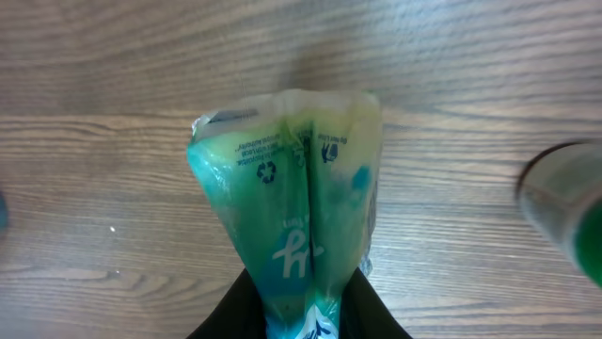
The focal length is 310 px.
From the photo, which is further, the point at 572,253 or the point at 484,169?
the point at 484,169

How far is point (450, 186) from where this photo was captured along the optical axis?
0.224 m

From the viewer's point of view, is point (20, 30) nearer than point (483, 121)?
No

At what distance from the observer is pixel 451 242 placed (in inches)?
9.43

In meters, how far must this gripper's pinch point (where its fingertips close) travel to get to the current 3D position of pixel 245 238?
0.039

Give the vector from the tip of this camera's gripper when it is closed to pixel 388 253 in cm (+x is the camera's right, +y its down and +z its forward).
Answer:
(7.2, 3.5, 15.7)

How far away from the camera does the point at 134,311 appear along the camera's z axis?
12.89 inches

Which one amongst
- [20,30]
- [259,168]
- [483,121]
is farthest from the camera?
[20,30]

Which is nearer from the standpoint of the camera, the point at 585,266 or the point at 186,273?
the point at 585,266

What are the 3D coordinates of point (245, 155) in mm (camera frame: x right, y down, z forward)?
(-12, -3, 64)

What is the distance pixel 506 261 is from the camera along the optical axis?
23.8 cm

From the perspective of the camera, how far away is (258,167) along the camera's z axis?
2.51 inches

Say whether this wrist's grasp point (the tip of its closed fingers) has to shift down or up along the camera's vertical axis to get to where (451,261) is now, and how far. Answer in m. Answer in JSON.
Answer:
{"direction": "down", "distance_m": 0.040}

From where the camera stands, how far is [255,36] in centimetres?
20.8

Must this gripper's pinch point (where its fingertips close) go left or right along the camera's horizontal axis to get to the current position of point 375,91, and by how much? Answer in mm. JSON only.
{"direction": "right", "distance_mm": 51}

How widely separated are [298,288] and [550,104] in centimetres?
21.5

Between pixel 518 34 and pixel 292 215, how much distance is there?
0.201 meters

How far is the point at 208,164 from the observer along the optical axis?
0.211 ft

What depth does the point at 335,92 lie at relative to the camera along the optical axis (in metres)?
0.213

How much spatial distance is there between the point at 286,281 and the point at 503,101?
201 millimetres

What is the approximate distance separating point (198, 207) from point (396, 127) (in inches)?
6.95

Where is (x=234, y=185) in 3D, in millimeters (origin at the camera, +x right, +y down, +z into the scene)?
(-14, 3, 64)

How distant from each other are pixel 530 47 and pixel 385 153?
0.355ft

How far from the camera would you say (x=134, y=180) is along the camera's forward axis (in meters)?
0.267

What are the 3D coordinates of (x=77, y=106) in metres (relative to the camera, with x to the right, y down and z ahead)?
(-0.185, -0.052, 0.250)

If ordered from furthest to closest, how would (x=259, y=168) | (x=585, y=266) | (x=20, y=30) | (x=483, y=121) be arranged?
(x=20, y=30)
(x=483, y=121)
(x=585, y=266)
(x=259, y=168)

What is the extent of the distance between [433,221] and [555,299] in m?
0.121
